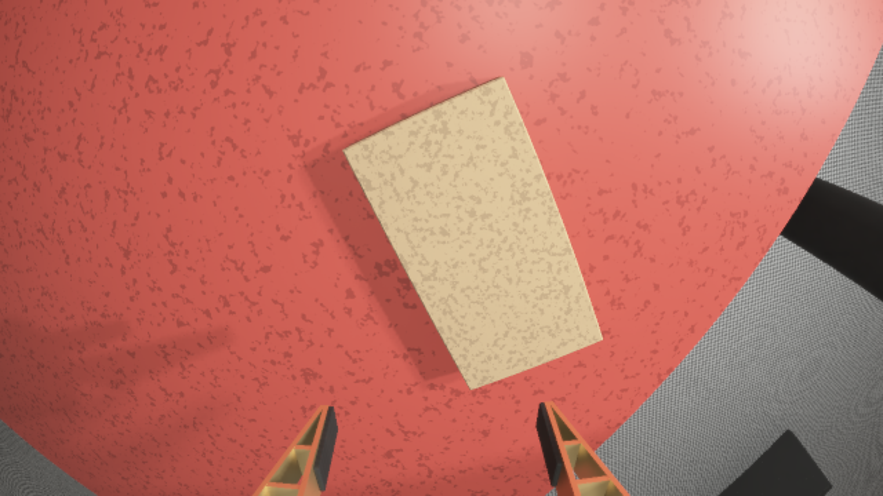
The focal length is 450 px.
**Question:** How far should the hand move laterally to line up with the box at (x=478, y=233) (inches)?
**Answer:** right by 0.8

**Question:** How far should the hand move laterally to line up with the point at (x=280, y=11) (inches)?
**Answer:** left by 3.0

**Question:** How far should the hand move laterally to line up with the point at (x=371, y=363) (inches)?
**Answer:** left by 1.5

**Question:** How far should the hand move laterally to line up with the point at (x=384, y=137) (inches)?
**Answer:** left by 0.9

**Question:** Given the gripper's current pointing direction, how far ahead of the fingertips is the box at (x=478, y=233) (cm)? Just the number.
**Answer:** 9.7

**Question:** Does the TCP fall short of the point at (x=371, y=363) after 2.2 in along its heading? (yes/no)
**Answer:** yes

